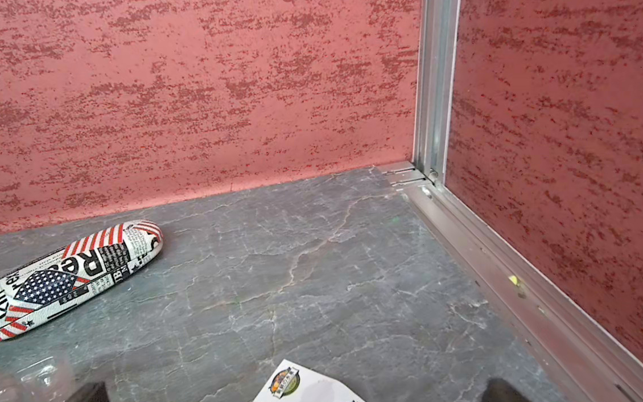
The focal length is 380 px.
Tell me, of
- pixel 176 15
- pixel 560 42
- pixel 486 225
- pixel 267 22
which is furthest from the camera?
pixel 486 225

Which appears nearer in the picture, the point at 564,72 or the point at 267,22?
the point at 564,72

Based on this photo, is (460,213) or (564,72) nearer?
(564,72)

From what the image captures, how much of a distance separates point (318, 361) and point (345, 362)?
1.9cm

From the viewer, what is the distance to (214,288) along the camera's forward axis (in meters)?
0.336

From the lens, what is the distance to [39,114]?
40.7cm

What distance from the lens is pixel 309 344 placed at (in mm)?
284

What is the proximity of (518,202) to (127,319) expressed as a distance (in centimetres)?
39.2

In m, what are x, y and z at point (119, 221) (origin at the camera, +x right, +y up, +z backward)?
(-0.242, -0.022, -0.435)

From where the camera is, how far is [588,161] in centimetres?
33.1

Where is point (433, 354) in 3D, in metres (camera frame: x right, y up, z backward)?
(0.075, -0.097, -0.274)

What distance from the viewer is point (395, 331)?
0.954 feet

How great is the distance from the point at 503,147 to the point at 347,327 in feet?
0.847

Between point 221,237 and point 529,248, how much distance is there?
12.52 inches

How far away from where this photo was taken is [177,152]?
470mm

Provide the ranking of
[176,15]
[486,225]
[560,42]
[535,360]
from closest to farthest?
[535,360], [560,42], [176,15], [486,225]

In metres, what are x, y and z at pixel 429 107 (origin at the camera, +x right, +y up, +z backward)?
(0.138, 0.115, -0.513)

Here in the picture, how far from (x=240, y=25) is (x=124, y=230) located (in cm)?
24.4

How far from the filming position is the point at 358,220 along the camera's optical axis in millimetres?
412

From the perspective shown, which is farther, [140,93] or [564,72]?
[140,93]

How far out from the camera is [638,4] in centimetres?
27.2

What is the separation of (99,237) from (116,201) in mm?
154

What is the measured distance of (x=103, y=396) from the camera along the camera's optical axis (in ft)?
0.292
